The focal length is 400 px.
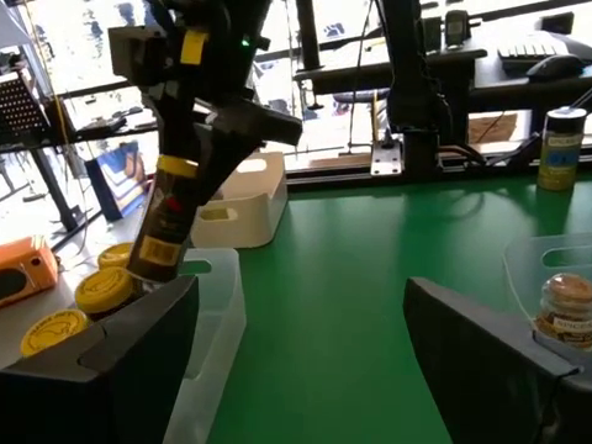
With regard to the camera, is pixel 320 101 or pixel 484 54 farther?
pixel 320 101

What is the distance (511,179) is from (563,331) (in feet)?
1.21

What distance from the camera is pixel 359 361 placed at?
365 millimetres

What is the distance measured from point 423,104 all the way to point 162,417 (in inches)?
24.21

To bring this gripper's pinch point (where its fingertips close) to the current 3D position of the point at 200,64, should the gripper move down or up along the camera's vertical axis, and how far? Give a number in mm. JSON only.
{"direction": "up", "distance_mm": 135}

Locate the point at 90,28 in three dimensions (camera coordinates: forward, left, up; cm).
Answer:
(305.4, 163.6, 153.8)

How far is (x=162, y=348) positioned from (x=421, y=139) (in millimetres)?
645

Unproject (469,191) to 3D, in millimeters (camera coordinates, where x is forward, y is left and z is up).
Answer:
(623, -260, 46)

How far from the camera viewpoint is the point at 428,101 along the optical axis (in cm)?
61.0

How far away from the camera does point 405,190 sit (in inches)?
25.84

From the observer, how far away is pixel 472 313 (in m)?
0.08

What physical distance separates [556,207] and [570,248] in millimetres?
229

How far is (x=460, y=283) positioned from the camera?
0.44 meters

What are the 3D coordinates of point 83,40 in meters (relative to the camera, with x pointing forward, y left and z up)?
(3.089, 1.717, 1.468)

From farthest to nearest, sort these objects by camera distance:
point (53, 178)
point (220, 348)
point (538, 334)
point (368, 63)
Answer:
point (53, 178) → point (368, 63) → point (220, 348) → point (538, 334)

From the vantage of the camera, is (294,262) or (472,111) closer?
(294,262)

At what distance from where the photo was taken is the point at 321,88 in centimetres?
104.9

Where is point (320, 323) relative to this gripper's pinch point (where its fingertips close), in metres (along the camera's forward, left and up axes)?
(0.305, -0.022, -0.085)

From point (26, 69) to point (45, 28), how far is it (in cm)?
141.2

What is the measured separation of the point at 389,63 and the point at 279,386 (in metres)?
0.83

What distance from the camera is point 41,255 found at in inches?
81.40

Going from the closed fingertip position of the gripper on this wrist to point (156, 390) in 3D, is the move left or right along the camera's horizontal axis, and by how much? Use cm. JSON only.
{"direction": "left", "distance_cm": 2.9}

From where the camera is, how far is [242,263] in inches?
21.27

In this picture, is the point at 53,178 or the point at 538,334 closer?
the point at 538,334

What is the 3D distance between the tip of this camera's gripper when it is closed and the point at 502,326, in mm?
49

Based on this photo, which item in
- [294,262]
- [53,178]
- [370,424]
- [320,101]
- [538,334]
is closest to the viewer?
[538,334]

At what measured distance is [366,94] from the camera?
1.02 meters
